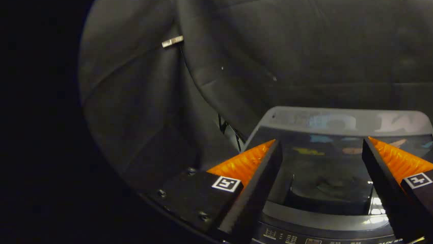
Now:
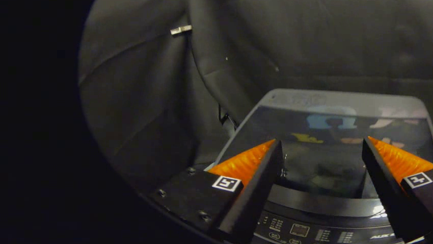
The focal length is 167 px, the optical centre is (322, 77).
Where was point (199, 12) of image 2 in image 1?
[190, 22]
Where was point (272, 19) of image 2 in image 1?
[266, 27]
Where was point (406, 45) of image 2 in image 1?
[408, 49]
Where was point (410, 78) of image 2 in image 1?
[413, 82]
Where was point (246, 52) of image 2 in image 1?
[242, 61]
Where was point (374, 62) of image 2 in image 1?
[376, 68]
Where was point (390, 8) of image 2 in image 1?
[392, 11]
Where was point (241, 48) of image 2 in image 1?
[236, 58]
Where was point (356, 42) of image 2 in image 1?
[356, 48]
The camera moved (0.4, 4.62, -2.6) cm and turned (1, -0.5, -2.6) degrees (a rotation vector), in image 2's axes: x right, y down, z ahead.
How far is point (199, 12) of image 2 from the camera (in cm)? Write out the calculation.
In image 1: (190, 22)
Lens distortion: too large to triangulate
Estimated depth ~ 54.1 cm
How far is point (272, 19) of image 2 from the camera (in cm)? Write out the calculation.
In image 1: (266, 27)
Lens distortion: too large to triangulate
Estimated depth ~ 56.7 cm
